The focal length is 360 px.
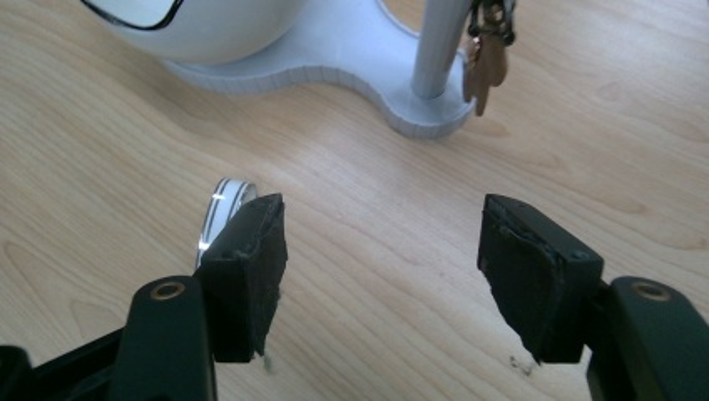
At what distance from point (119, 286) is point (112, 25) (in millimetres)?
137

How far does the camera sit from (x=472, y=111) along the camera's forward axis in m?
0.215

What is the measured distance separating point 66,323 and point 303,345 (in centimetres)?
13.4

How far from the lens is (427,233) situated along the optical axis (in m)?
0.201

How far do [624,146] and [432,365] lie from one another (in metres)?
0.165

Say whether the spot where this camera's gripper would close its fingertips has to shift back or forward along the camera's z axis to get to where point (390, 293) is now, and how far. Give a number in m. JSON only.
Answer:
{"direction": "forward", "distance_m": 0.082}

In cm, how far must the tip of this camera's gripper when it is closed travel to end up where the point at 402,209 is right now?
9.5

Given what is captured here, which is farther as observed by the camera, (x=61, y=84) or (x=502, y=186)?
(x=61, y=84)

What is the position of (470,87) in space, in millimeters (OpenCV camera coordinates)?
(61, -59, 190)

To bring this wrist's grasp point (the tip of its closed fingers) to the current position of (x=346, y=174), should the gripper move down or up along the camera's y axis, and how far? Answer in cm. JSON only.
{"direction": "up", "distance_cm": 2.1}

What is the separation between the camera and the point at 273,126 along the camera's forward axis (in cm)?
22.5

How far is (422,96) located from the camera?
207 mm

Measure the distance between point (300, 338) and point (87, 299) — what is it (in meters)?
0.123

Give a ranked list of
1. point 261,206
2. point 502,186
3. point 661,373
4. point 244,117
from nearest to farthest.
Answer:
point 661,373, point 261,206, point 502,186, point 244,117

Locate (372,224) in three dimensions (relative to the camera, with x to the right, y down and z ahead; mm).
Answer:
(10, 14, 204)

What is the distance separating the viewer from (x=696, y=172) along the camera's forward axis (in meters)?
0.201

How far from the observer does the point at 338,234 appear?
20.4 cm

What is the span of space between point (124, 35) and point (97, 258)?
0.124 meters

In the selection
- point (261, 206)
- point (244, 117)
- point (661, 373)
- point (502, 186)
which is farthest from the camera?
point (244, 117)

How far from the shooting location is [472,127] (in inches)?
8.50

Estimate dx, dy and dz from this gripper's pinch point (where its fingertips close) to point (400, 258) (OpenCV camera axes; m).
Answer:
(0.017, 0.025, 0.086)

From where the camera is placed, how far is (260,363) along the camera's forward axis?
0.189 metres

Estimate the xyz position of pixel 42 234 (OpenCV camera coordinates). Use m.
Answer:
(-0.185, 0.021, 0.215)

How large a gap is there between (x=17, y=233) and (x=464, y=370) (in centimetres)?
26.7

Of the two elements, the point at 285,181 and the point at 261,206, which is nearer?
the point at 261,206

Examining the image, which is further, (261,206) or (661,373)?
(261,206)

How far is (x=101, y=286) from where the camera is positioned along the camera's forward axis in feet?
0.671
